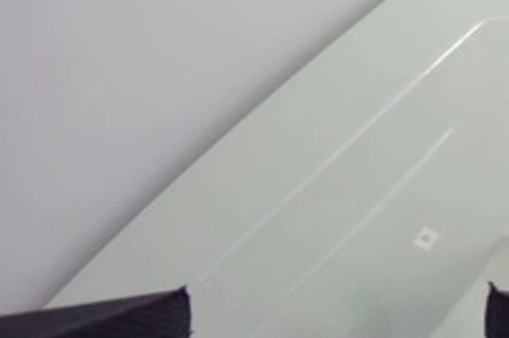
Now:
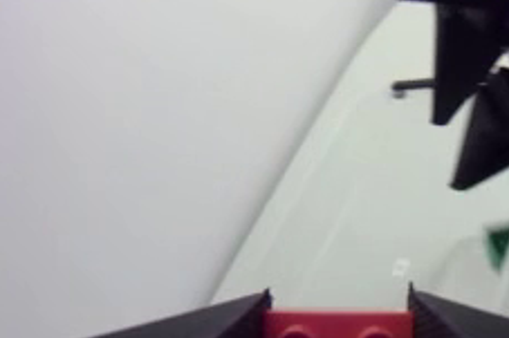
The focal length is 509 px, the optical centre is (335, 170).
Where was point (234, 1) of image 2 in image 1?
out of view
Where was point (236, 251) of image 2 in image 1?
[216, 139]
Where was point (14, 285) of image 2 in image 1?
out of view
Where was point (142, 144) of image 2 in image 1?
out of view
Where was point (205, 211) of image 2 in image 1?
[199, 80]
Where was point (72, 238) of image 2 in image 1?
[29, 60]
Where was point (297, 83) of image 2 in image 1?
out of view
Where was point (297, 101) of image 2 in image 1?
out of view
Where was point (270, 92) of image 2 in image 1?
out of view
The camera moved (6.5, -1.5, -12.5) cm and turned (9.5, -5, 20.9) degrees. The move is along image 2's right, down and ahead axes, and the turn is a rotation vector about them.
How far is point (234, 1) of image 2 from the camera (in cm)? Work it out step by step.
Same point in image 1: out of view, so can't triangulate
Depth: about 68.9 cm
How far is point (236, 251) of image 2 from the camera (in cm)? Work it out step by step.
Same point in image 1: (216, 139)
Lens distortion: small
Without the rotation = (216, 139) rotated by (-9.5, 5, -20.9) degrees = (272, 258)
Shift in x = 272 - 236 = 36 px
Pixels from centre = 272 - 335 = -63 px
Depth = (focal length * move right - pixels from centre * move ahead) / shift = (509 * 6.5 - (-63) * (-12.5)) / 36 = (3308.5 - 787.5) / 36 = 2521 / 36 = 70.0 cm
